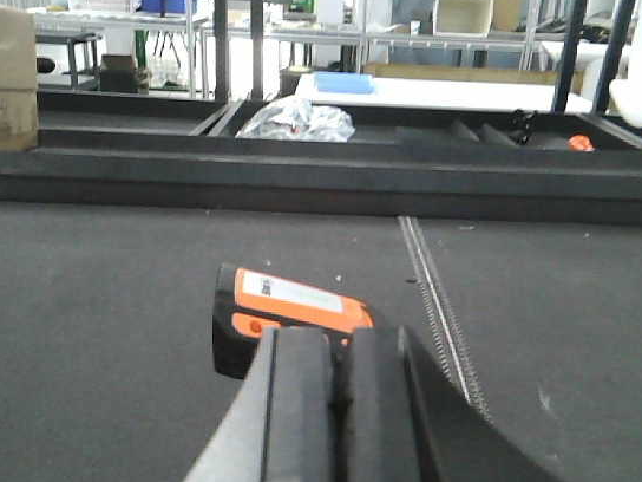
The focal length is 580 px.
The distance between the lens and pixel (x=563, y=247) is 32 inches.
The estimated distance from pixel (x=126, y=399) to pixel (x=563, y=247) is 24 inches.
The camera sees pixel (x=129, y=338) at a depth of 23 inches.
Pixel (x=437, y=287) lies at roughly 27 inches from the camera.
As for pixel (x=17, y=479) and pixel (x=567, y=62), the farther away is pixel (x=567, y=62).
